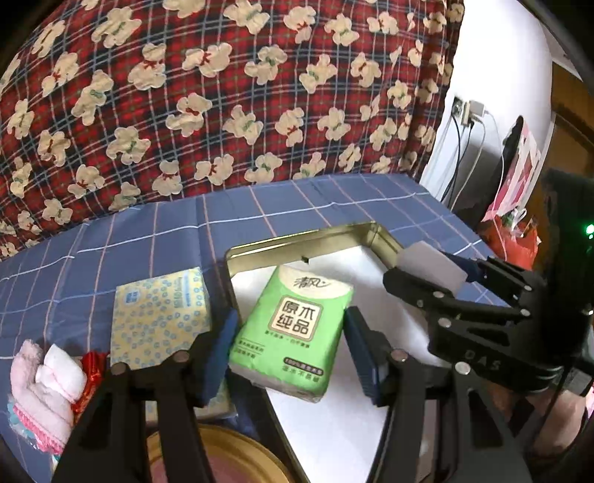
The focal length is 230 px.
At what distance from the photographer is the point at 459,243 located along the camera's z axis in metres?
0.355

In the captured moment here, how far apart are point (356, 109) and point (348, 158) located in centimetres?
12.0

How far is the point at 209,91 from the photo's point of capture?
0.266 m

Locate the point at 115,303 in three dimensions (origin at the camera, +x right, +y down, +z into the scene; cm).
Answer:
(-15.7, 4.4, 15.6)

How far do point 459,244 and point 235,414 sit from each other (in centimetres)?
45.1

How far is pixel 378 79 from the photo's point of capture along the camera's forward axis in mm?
344

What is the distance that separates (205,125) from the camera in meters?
0.306

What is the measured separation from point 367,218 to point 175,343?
0.349m

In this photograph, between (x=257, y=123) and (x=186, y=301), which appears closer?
(x=186, y=301)

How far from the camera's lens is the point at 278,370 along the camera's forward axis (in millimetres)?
89

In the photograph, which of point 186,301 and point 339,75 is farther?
point 339,75

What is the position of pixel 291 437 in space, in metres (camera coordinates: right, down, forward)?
(0.000, 0.145, 0.137)

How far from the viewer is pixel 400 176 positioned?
543 millimetres

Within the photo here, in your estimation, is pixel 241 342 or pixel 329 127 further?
pixel 329 127

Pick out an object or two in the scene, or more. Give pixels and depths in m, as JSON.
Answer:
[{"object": "green plastic-wrapped tissue pack", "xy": [293, 329], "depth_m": 0.103}]

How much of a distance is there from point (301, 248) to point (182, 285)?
140 millimetres

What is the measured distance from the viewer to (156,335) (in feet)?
0.464

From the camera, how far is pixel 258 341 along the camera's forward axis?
0.098 meters
